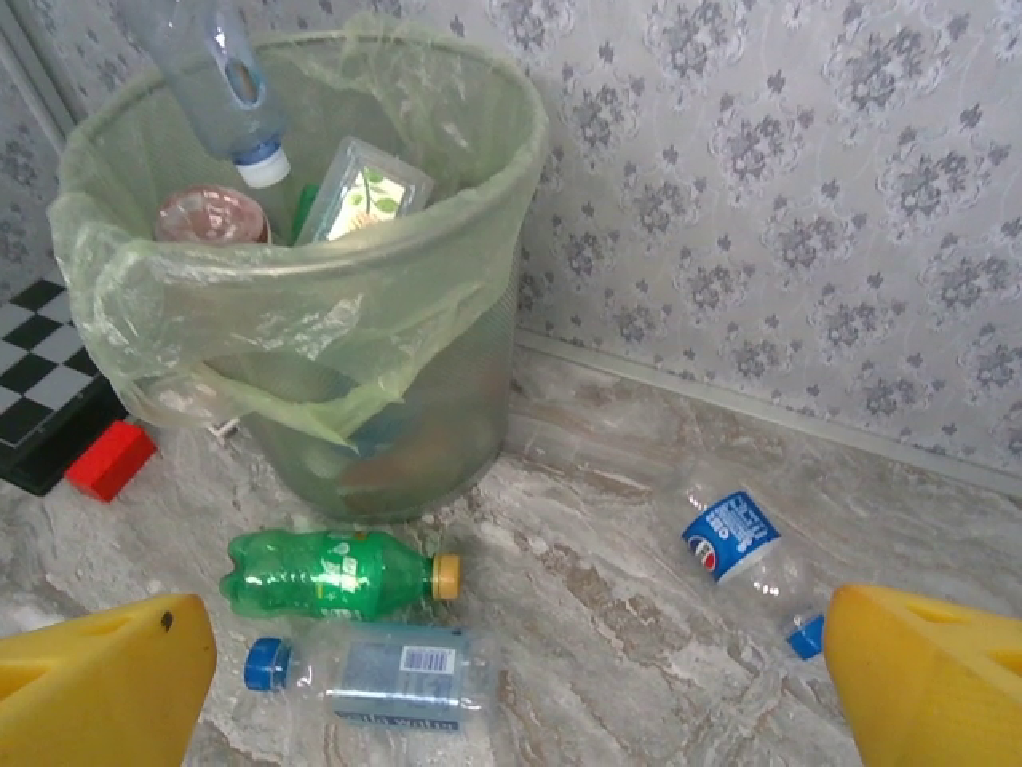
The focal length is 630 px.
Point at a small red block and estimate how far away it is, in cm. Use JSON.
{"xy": [122, 451], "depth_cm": 51.1}
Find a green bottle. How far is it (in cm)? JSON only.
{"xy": [360, 576], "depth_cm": 41.4}
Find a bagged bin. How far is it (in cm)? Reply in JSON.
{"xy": [307, 339], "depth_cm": 28.1}
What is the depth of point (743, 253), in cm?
50.4
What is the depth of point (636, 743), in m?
0.401
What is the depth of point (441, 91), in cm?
43.1
